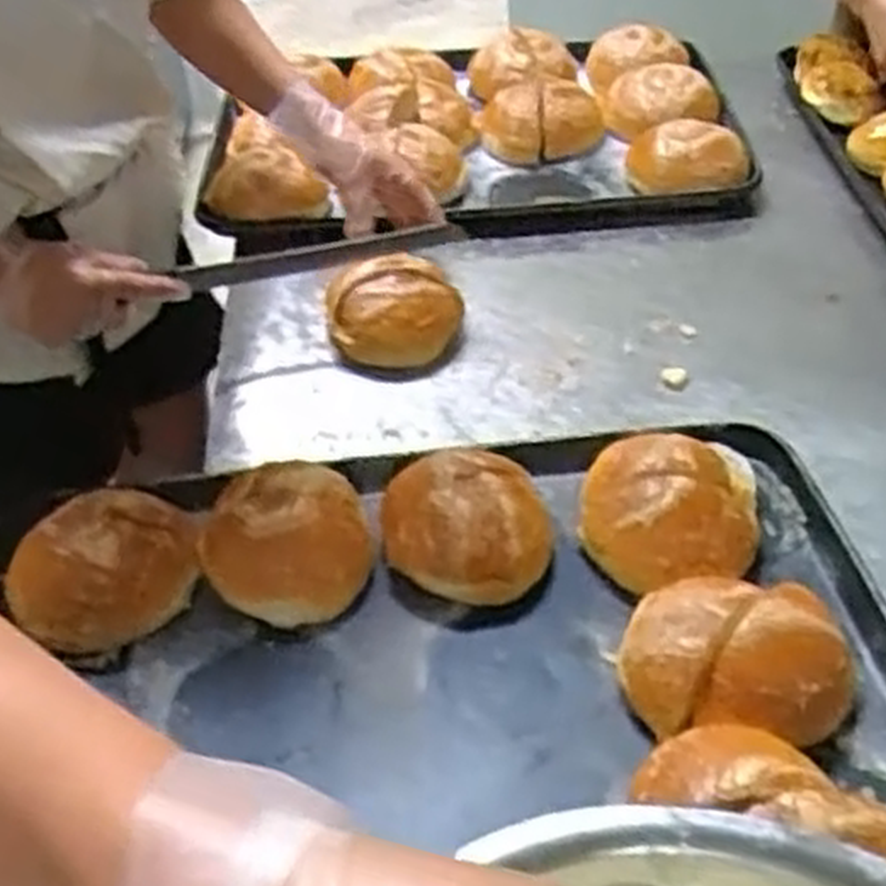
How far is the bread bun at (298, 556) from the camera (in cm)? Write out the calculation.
Edges: (197, 545), (376, 545)
True size ≈ 12.7 cm
Size in the image = 376 − 197 = 179 px
Focal length ≈ 1150 px
Depth = focal length × true size ÷ size in the image = 1150 × 12.7 ÷ 179 = 81.6 cm
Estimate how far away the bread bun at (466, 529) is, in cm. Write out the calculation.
Edges: (379, 529), (554, 529)
True size ≈ 12.5 cm
Size in the image = 554 − 379 = 175 px
Depth = focal length × true size ÷ size in the image = 1150 × 12.5 ÷ 175 = 82.1 cm
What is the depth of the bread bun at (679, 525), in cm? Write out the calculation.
Edges: (577, 515), (758, 515)
True size ≈ 12.9 cm
Size in the image = 758 − 577 = 181 px
Depth = focal length × true size ÷ size in the image = 1150 × 12.9 ÷ 181 = 82.0 cm
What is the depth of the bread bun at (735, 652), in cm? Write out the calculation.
Edges: (615, 665), (856, 665)
True size ≈ 15.0 cm
Size in the image = 856 − 615 = 241 px
Depth = focal length × true size ÷ size in the image = 1150 × 15.0 ÷ 241 = 71.6 cm
